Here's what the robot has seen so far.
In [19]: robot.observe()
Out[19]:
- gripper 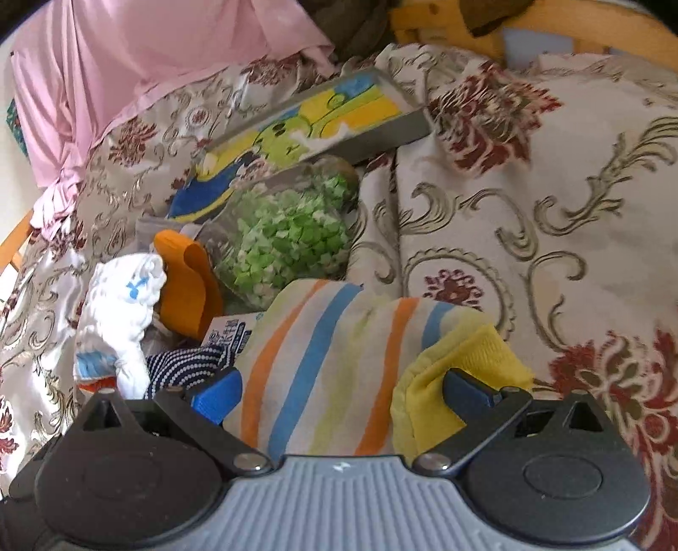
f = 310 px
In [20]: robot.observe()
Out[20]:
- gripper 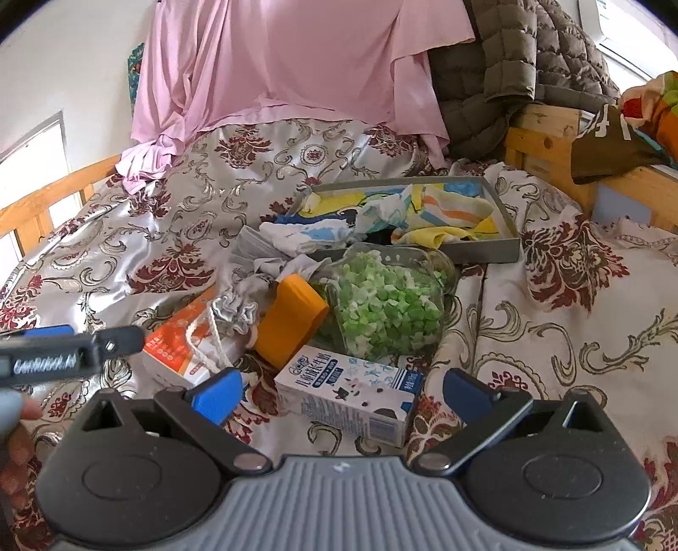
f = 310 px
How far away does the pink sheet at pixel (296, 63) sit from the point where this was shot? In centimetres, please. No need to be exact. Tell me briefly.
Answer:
85 centimeters or so.
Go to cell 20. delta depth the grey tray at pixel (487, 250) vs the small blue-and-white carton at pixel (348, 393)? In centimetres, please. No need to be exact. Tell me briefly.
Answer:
Approximately 13 centimeters.
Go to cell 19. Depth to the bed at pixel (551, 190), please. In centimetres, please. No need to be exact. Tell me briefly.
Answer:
19 centimeters from the camera.
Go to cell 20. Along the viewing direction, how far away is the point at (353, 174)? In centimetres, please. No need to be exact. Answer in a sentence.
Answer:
The point at (353, 174) sits about 64 centimeters away.
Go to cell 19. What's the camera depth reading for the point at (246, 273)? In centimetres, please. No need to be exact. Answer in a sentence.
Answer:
The point at (246, 273) sits about 23 centimeters away.
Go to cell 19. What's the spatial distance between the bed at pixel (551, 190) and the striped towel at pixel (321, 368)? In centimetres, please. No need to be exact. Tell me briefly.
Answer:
Looks like 20 centimeters.
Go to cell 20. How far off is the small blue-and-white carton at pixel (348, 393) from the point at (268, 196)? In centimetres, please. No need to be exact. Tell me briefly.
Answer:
About 49 centimeters.
